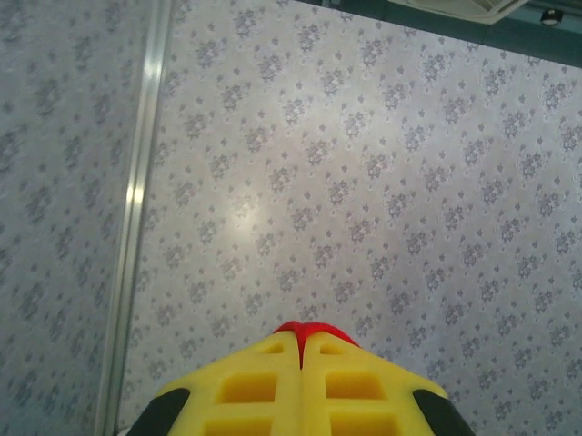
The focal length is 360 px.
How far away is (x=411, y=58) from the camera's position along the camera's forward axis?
64.0cm

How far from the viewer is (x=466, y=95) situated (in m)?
0.652

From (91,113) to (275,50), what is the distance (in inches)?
12.84

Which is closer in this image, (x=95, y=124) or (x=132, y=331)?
(x=95, y=124)

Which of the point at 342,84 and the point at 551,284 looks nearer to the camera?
the point at 342,84

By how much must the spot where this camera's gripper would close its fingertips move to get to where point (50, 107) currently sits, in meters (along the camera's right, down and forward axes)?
(-0.289, -0.166, 0.322)

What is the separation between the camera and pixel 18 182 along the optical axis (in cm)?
39.0

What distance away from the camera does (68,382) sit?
0.587 meters

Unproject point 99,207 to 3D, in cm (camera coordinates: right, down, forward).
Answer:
(-31.7, -1.8, 57.4)

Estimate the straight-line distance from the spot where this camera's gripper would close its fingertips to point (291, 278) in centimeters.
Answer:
62.7

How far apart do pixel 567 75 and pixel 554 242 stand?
0.314 meters

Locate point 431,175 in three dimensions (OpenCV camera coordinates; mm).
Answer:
(259, -82, 678)

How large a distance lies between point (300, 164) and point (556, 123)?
487mm

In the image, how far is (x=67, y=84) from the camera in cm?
43.6

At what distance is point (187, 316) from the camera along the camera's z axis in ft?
2.400

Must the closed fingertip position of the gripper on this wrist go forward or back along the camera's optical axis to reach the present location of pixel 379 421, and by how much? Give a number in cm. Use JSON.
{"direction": "back", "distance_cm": 3.5}

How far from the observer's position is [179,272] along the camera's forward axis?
71.4 centimetres

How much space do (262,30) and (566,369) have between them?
0.919 meters

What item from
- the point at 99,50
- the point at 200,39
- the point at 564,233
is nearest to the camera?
the point at 99,50

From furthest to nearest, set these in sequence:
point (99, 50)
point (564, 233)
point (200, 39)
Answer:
point (564, 233) > point (200, 39) > point (99, 50)

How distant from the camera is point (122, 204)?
648mm

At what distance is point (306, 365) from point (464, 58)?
0.720m

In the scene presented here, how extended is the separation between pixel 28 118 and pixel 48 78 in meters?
0.054

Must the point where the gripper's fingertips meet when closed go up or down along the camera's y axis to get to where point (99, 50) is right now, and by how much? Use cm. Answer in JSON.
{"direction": "up", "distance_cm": 26.7}

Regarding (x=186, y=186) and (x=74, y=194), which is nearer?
(x=74, y=194)

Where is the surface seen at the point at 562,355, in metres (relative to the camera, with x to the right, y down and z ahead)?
(0.563, 0.289, 0.744)

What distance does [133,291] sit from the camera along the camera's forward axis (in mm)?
717
